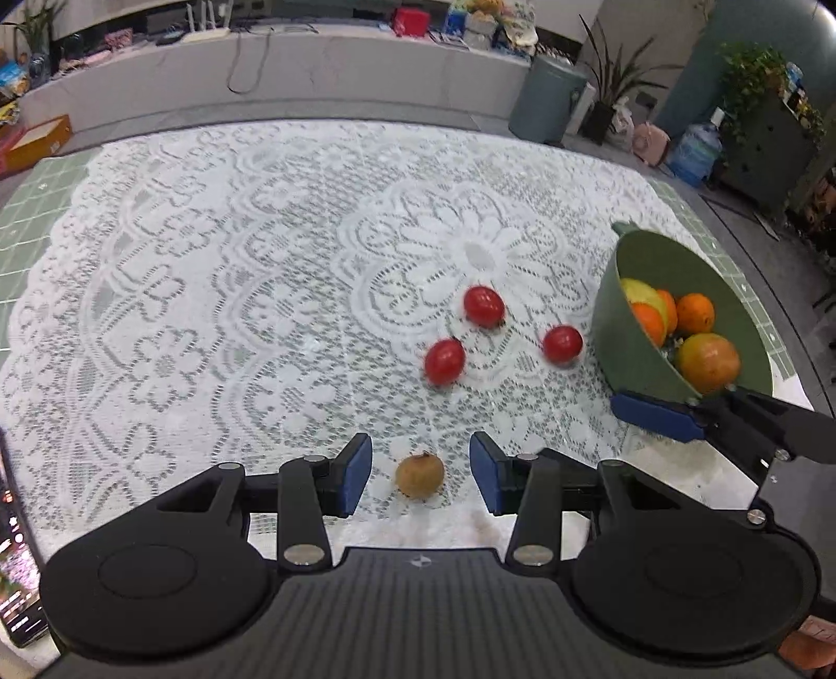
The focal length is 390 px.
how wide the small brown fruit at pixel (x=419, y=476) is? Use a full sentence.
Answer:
The true width of the small brown fruit at pixel (x=419, y=476) is 29 millimetres.
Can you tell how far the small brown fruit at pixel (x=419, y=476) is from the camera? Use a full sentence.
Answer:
In camera coordinates, the small brown fruit at pixel (x=419, y=476) has a depth of 209 millimetres.
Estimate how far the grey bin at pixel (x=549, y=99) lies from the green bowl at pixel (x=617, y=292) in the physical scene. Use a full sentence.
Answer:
The distance of the green bowl at pixel (x=617, y=292) from the grey bin at pixel (x=549, y=99) is about 1510 millimetres.
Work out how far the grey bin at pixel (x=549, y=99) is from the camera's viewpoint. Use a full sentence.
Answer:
The range from the camera to the grey bin at pixel (x=549, y=99) is 1314 millimetres.
